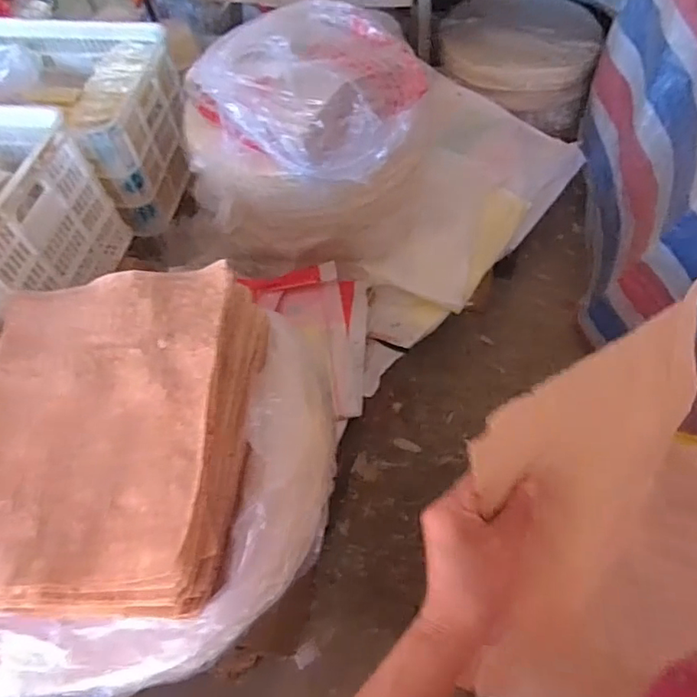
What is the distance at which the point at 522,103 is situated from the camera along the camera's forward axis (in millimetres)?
2000

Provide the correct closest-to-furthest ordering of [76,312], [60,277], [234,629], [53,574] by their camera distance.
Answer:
[53,574], [234,629], [76,312], [60,277]

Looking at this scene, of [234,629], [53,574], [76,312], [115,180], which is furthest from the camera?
[115,180]

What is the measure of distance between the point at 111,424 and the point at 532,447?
497mm

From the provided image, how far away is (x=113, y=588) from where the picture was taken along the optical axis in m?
0.534

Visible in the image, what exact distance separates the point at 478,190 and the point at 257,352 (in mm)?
1028

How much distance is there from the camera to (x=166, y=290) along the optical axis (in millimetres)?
720

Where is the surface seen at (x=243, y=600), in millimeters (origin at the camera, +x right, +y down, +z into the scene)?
(-119, 288, 611)

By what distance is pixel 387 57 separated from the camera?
119.7 centimetres

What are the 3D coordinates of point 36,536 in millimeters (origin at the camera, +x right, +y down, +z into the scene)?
(-335, 203, 587)

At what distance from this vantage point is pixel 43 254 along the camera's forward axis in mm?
1111

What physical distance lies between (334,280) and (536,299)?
735mm

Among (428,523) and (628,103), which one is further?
(628,103)

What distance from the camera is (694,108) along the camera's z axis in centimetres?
134.6

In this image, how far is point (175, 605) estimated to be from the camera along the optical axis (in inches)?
20.22

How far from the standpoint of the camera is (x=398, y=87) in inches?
45.02

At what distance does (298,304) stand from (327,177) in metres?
0.381

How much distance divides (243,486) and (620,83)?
174.9cm

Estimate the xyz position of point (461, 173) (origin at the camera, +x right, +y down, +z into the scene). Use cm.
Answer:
(32.2, -49.5, 150.7)

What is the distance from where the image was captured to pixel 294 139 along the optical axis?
1.092 metres

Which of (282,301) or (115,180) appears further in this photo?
(282,301)

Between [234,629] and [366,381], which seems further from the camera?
[366,381]

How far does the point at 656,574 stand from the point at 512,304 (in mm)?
1178
